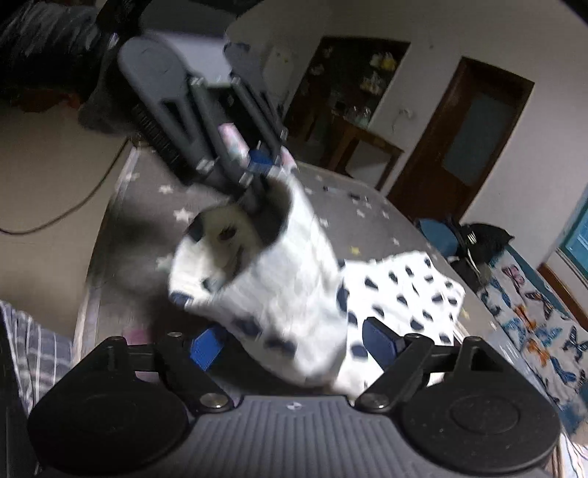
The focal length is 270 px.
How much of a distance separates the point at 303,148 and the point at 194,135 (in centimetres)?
400.5

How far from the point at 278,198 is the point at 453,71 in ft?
9.774

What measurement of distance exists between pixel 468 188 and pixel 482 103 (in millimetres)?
978

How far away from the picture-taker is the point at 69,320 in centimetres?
72.1

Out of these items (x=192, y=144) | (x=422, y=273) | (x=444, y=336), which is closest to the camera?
(x=192, y=144)

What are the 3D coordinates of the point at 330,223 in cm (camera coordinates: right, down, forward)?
(6.6, -5.4, 47.7)

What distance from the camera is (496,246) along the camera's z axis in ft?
5.001

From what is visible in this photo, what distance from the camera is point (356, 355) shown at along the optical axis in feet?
0.764

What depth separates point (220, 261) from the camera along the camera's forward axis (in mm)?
154

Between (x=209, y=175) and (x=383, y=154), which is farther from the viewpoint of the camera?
(x=383, y=154)

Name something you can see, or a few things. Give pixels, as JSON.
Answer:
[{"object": "striped cloth", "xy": [33, 349]}]

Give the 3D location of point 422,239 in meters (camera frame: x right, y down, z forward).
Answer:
(0.335, -0.038, 0.655)

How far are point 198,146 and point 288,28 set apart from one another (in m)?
5.105

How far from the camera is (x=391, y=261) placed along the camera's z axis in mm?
412

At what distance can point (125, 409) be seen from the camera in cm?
4.4

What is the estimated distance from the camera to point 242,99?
0.157 meters

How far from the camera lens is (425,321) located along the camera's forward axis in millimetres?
333

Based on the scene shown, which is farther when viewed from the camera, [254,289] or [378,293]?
[378,293]
